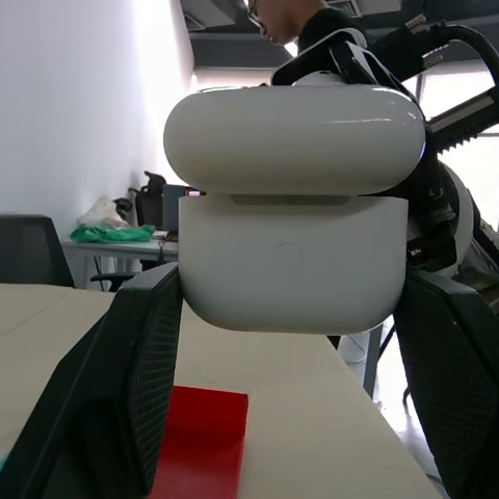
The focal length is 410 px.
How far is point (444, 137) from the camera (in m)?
0.140
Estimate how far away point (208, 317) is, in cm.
9.2
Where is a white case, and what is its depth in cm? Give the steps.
Location: (291, 208)
Endpoints: (179, 263), (404, 266)
Size in the image = √((404 - 179)² + (266 - 263)²) = 225 px
Actual size ≈ 5.0 cm
Distance from the camera = focal length · actual size / size in the image = 410 · 5.0 / 225 = 9.1 cm
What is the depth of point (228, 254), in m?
0.089
